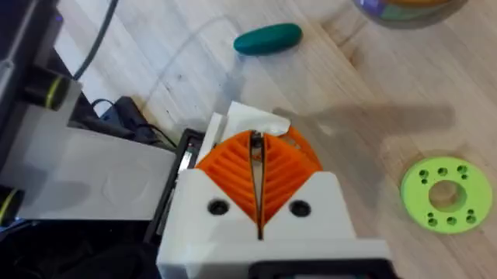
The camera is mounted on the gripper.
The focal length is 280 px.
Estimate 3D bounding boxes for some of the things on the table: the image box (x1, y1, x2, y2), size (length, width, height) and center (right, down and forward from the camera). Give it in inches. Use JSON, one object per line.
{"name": "lime green ring", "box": [401, 157, 492, 234], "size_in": [3.4, 3.4, 0.8], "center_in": [8.8, 2.4, 12.8]}

